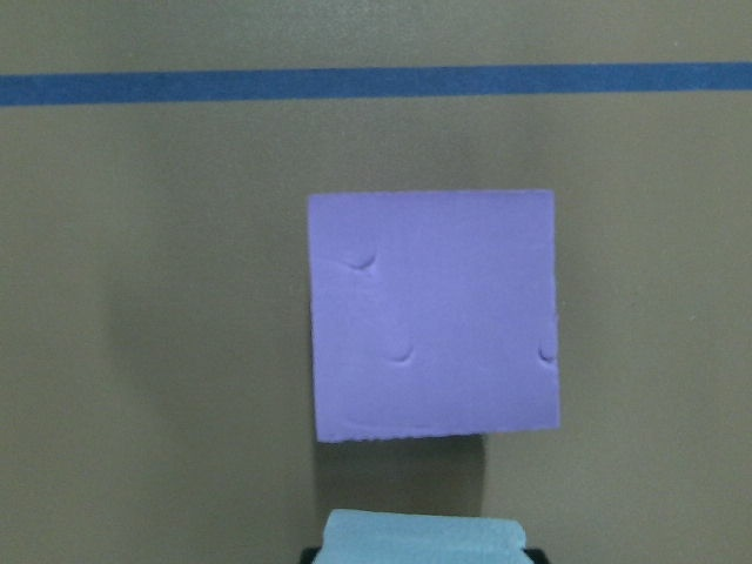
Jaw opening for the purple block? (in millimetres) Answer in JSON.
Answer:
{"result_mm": 61}
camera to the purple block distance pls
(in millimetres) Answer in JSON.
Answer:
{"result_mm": 134}
